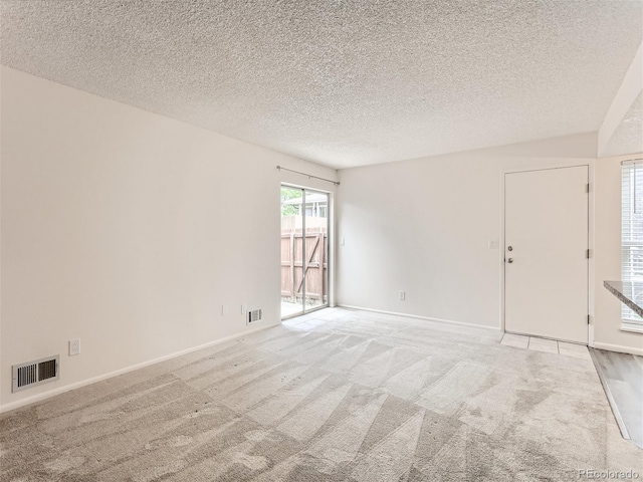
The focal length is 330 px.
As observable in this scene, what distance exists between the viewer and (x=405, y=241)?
5230 mm

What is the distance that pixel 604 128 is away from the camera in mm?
3473

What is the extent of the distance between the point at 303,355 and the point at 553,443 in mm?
2183

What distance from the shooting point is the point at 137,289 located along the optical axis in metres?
3.16

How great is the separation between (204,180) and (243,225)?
772 millimetres

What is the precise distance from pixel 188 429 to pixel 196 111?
2791 millimetres

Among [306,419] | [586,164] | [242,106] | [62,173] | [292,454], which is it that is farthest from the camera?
[586,164]

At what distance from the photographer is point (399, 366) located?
3.22m

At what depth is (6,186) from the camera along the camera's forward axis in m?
2.38

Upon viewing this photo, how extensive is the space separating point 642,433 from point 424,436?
1.44 m

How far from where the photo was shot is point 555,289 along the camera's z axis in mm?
4059

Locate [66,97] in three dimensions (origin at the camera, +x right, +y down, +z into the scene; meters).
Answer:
(-2.10, -1.18, 2.69)

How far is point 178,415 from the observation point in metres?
2.32

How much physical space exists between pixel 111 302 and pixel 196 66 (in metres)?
2.16

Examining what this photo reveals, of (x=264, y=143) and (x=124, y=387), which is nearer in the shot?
(x=124, y=387)

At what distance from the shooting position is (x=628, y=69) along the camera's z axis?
242cm

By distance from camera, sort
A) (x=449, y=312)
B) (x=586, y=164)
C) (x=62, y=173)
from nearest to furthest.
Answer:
(x=62, y=173) → (x=586, y=164) → (x=449, y=312)

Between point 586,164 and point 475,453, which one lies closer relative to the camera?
point 475,453

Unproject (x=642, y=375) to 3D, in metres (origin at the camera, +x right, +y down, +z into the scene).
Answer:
(3.00, 1.25, 3.06)

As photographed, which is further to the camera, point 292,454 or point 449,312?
point 449,312

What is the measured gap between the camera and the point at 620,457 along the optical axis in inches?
73.9

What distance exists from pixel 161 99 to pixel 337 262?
390 centimetres

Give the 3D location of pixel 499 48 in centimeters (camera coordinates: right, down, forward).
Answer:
(118, -127, 216)
